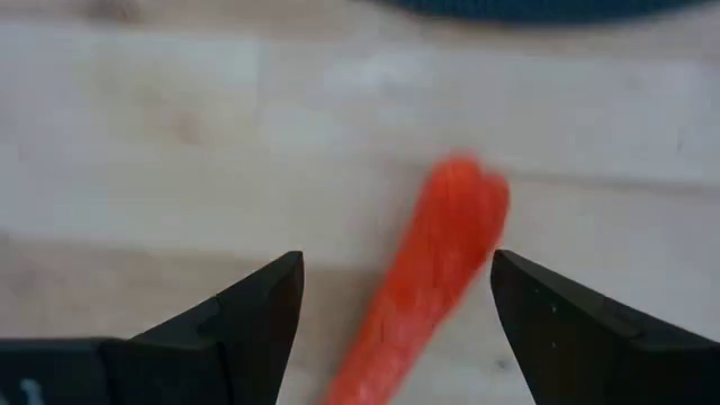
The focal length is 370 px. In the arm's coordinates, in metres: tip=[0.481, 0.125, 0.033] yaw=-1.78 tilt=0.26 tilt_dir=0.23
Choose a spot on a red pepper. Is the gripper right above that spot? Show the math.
Red pepper: pixel (441, 270)
Where the gripper would land: (402, 242)
Offset right in the picture: about 0.015 m
Offset up in the picture: about -0.009 m
Picture right, in the arm's axes = (cos(yaw), sin(yaw)) = (cos(-1.78), sin(-1.78)) = (-0.208, -0.978)
Picture up, in the arm's axes = (-sin(yaw), cos(yaw)) = (0.978, -0.208)
Move = offset right * picture right + offset up * picture up = 0.015 * (-0.208, -0.978) + (-0.009) * (0.978, -0.208) = (-0.012, -0.013) m
New position = tip + move = (0.481, 0.125) + (-0.012, -0.013) = (0.469, 0.112) m
Distance to move = sqrt((-0.012)^2 + (-0.013)^2) = 0.018 m
Lined up (within 0.02 m)? 0.018 < 0.02, so yes
